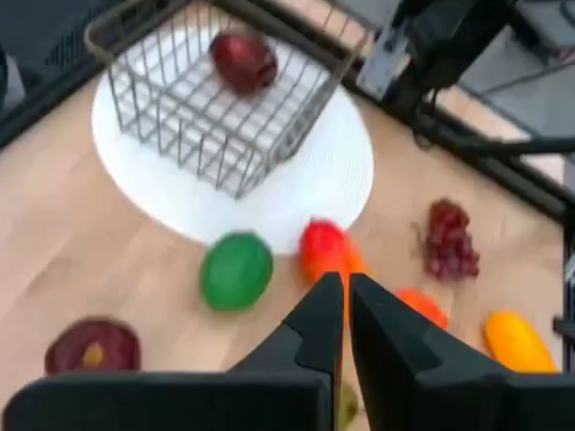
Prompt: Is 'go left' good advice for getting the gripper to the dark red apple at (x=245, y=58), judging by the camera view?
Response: yes

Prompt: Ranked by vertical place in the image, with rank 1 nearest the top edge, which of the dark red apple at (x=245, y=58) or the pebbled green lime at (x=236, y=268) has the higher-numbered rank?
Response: the pebbled green lime

